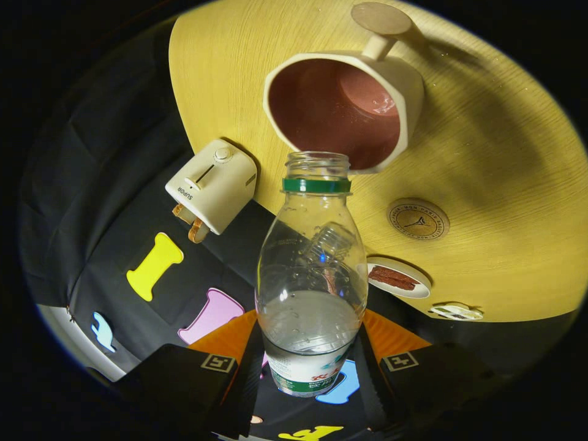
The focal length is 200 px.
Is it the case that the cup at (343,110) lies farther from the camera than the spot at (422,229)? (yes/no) No.
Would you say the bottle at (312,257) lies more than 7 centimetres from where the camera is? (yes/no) Yes.
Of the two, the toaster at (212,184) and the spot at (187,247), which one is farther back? The spot at (187,247).
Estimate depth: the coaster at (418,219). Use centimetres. 25.3 centimetres.
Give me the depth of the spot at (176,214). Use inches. 15.2 inches.
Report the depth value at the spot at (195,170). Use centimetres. 34.2 centimetres.
